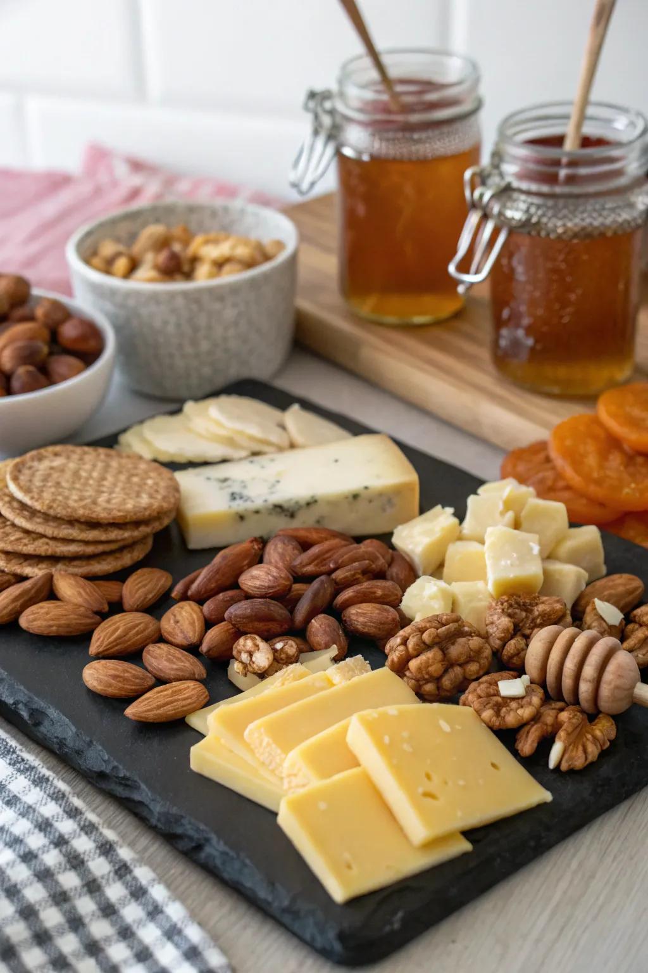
How far is the wedge of blue cheese near <300, 492> located from the speckled gray ceramic bowl near <193, 310>? -> around 10.4 centimetres
What length does the round oat cracker near <92, 484> have? -> around 5.9 centimetres
Range to the glass honey jar with clamp lid near <397, 178>? -> around 67.1 centimetres
Depth of the wedge of blue cheese near <300, 492> from the viewer? -> around 60.3 centimetres
